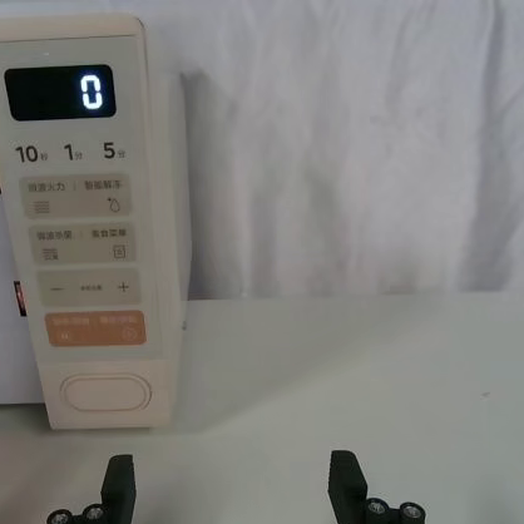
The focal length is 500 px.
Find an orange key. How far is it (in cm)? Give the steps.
Position in the image: (97, 332)
Edge pixels: (47, 330), (144, 327)
Size in pixels = sqrt((144 - 47)^2 + (330 - 327)^2) = 97 px
True size ≈ 5.8 cm
Distance from the camera = focal length * true size / size in pixels = 500 * 5.8 / 97 = 29.9 cm
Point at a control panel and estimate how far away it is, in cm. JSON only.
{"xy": [78, 214], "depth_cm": 26.2}
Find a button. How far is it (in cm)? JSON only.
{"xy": [105, 394], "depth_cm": 31.0}
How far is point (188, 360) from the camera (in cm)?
42.3
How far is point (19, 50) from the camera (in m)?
0.230
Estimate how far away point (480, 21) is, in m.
0.496
